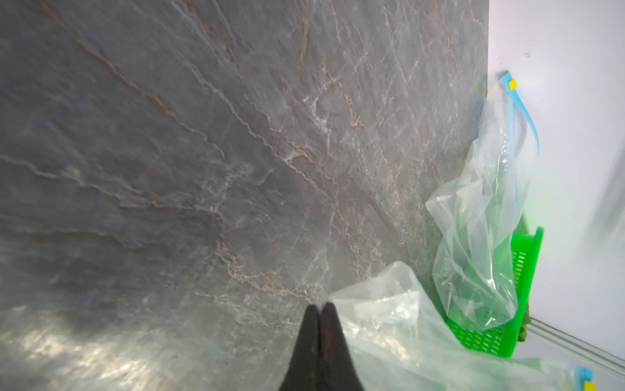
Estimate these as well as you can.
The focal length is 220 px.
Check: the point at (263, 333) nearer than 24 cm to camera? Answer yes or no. Yes
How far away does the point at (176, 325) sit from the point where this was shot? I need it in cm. ~9.8 cm
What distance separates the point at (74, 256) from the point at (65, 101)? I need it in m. ~0.046 m
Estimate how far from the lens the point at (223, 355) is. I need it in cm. ~11.7 cm
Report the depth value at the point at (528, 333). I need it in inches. ~28.1 in
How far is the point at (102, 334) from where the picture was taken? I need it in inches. ~3.2 in
